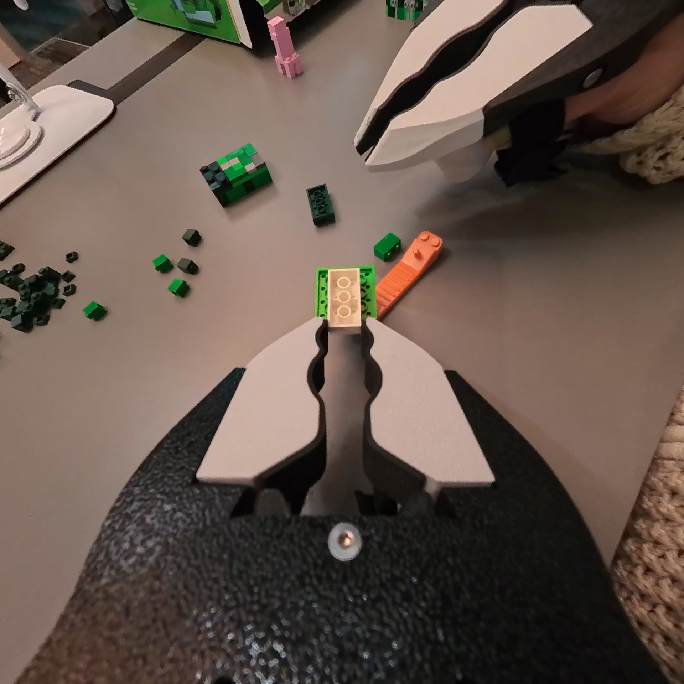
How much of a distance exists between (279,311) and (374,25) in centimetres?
36.0

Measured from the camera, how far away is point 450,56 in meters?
0.14

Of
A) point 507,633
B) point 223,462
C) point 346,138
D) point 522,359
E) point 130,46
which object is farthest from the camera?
point 130,46

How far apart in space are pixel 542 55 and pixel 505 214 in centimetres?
9.1

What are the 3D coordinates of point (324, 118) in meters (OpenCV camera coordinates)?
(-0.016, -0.208, 0.267)

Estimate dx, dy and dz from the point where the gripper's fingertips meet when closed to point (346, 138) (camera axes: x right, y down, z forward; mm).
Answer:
(3, -168, 106)

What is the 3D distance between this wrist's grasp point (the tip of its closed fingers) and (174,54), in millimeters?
481

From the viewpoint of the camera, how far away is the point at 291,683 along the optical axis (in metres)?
0.04

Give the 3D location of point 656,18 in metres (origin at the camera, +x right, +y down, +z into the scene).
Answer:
(0.106, -0.109, 0.097)

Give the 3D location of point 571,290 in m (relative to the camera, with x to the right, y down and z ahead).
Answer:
(0.132, -0.029, 0.164)

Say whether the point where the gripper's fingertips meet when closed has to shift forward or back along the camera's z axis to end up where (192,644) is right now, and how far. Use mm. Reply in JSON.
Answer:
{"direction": "back", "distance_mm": 105}

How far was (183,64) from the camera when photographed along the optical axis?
35.6 centimetres

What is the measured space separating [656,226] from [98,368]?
0.36m

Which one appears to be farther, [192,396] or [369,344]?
[192,396]

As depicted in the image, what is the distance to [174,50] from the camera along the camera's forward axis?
0.38 meters

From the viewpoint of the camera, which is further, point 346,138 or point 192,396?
point 346,138

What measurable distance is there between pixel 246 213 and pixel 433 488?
0.24 metres

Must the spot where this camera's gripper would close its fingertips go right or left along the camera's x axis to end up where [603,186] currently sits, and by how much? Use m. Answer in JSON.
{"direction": "right", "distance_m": 0.171}

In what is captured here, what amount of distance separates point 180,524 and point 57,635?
1.9 cm

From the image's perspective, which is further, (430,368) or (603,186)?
(603,186)

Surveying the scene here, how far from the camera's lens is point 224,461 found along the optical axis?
0.07m

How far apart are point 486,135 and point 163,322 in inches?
8.64

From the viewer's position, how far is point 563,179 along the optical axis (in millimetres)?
195

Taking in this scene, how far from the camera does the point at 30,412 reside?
0.625 feet

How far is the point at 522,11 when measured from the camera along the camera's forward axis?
116 millimetres

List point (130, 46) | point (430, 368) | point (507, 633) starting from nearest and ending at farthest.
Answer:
point (507, 633)
point (430, 368)
point (130, 46)

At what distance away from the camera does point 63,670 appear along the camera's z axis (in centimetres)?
3.9
